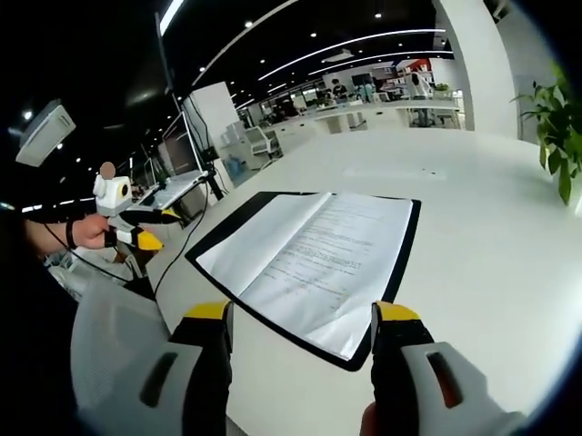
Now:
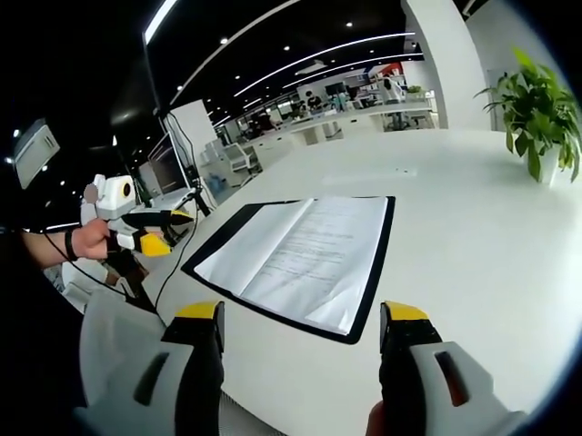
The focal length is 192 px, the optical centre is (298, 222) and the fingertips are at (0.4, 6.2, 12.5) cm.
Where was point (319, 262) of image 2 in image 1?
[330, 270]
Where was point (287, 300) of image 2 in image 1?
[290, 311]
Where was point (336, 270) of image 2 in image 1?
[347, 282]
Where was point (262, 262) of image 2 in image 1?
[267, 262]
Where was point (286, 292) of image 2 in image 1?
[290, 301]
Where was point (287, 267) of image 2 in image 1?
[294, 271]
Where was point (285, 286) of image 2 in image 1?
[289, 294]
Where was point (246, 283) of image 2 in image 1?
[248, 284]
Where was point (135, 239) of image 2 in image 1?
[133, 235]
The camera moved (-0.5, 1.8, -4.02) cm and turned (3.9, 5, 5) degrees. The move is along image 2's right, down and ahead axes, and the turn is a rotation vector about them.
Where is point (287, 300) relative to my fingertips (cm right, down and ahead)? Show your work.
In image 1: (290, 311)
Lens distortion: too large to triangulate
Depth ≈ 25.3 cm
Right of the camera ≈ -1.5 cm
Down from the camera ≈ 10.9 cm
Offset = (right, down, depth) − fingertips = (-1.5, 10.9, 25.3) − (0.4, 6.2, 12.5) = (-1.9, 4.7, 12.8) cm
Is that point where the fingertips would close? no
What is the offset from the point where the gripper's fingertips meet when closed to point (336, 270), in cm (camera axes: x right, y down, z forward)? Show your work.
In image 1: (347, 282)
Lens distortion: too large to triangulate
Depth ≈ 27.0 cm
Right of the camera ≈ 5.5 cm
Down from the camera ≈ 7.0 cm
Offset = (right, down, depth) − fingertips = (5.5, 7.0, 27.0) − (0.4, 6.2, 12.5) = (5.1, 0.8, 14.5) cm
Is that point where the fingertips would close? no
